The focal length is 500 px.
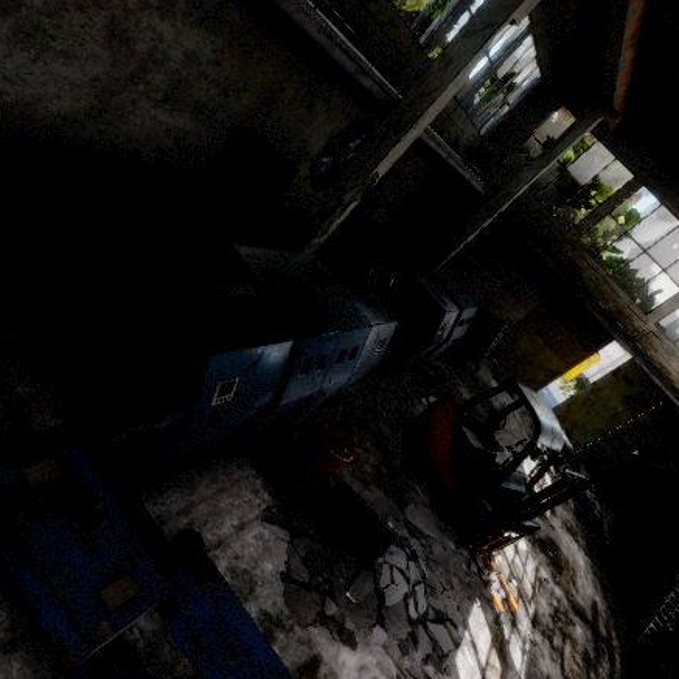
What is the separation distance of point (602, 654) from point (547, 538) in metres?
2.71

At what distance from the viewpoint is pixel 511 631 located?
815 cm

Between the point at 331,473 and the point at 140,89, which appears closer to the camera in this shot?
the point at 331,473

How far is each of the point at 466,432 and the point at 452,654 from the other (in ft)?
13.3

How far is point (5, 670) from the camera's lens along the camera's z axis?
3010mm

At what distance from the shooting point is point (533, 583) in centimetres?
998

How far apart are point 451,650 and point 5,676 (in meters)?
5.71

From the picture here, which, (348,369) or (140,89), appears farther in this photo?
(140,89)

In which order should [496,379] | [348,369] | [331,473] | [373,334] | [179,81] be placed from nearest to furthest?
[331,473] → [348,369] → [373,334] → [179,81] → [496,379]

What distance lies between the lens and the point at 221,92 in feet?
31.2

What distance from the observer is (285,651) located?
4732 mm

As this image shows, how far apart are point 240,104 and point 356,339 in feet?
19.1

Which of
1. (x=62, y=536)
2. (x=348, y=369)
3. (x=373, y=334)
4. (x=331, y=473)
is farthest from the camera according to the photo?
(x=373, y=334)

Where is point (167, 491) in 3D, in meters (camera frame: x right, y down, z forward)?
(-1.86, 1.65, 5.04)

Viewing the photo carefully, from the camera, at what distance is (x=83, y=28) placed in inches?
272

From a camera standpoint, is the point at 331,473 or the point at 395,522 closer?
the point at 331,473

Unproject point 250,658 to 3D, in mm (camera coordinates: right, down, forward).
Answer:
(-524, 1891, 2705)

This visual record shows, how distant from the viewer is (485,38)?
26.9 ft

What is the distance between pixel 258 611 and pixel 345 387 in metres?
4.66

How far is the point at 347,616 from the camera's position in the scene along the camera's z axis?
224 inches

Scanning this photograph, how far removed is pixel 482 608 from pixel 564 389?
1027 inches

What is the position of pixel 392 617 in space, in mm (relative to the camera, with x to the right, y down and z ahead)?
(685, 3676, 6249)

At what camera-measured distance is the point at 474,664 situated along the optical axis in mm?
6834
